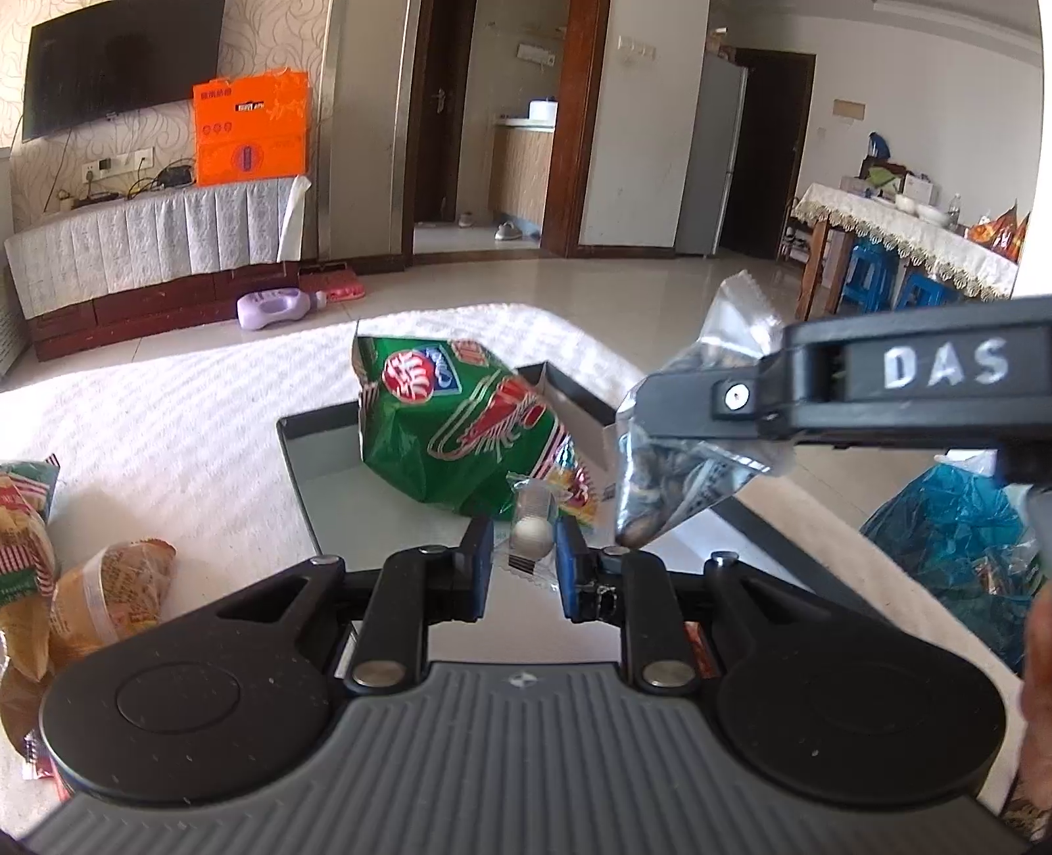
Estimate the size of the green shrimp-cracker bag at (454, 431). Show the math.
Physical span ≈ 7.9 cm
Edges: (452, 510), (458, 339)
Span in pixels = √((458 - 452)² + (510 - 339)²) = 171 px
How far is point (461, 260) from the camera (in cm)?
250.3
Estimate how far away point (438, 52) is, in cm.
280.9
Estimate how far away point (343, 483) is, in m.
0.248
